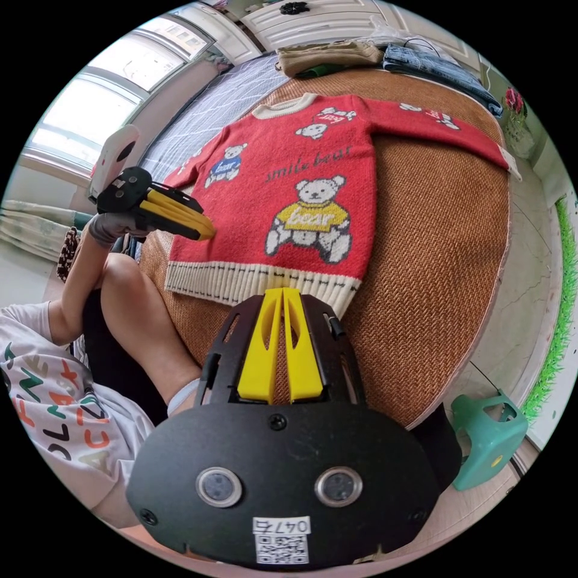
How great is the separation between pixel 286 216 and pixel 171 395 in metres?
0.28

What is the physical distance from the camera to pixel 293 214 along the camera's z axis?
176mm

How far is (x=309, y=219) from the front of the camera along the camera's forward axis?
0.17 meters

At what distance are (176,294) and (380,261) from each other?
305mm

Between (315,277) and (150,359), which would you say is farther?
(150,359)

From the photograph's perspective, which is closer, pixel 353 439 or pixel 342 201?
pixel 353 439

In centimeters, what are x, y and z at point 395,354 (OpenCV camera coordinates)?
(9.1, 5.2, 12.6)

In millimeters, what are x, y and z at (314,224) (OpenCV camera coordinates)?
(24, -72, 164)

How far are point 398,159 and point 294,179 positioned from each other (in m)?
0.14

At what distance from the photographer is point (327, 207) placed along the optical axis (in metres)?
0.16

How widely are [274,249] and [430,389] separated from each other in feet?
0.68

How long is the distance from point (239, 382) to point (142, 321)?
0.31 metres

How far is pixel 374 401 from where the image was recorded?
0.406ft

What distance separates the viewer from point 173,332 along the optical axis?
24.5cm

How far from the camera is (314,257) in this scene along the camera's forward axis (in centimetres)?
15.9

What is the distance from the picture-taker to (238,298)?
0.19 m

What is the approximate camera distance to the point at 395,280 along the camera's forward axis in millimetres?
133

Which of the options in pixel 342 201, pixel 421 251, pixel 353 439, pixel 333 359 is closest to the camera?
pixel 353 439

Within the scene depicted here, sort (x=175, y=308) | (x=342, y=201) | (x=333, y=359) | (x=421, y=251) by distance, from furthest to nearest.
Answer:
(x=175, y=308), (x=342, y=201), (x=421, y=251), (x=333, y=359)

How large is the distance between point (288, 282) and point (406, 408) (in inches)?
6.51

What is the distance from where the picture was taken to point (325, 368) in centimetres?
6.8

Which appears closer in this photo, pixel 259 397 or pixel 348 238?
pixel 259 397

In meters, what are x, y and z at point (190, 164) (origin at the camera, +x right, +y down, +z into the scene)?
(-0.267, -0.345, 0.318)
